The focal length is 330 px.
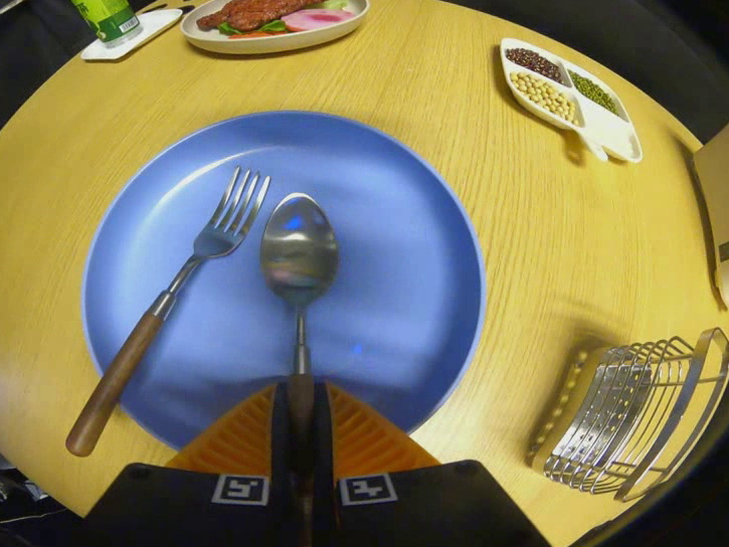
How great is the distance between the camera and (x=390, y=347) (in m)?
0.15

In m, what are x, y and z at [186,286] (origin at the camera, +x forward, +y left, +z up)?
(0.151, 0.090, -0.008)

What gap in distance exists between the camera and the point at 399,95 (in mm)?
218

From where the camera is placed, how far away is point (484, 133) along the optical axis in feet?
0.69

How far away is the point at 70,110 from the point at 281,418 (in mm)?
379

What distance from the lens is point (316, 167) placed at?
0.18m

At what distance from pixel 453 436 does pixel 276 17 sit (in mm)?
416

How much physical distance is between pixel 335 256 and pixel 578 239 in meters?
0.17

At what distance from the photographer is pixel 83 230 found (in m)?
0.16

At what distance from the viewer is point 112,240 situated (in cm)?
13.7

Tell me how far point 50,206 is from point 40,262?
0.06m

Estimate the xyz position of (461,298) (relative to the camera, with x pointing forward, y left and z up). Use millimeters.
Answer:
(155, -47, -14)

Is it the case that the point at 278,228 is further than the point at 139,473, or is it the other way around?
the point at 278,228

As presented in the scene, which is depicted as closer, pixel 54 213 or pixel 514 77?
pixel 54 213

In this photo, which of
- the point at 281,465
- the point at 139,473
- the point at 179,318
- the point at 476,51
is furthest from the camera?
the point at 476,51

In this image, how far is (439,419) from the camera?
149mm

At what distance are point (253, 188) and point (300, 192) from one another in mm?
26

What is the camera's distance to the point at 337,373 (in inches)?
5.81

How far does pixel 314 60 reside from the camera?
0.23 metres

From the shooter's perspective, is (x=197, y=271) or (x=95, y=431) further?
(x=197, y=271)

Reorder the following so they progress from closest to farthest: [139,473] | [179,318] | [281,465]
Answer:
[139,473]
[281,465]
[179,318]

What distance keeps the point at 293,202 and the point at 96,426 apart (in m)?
0.16

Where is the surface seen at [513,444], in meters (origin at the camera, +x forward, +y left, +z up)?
(0.147, -0.089, -0.109)
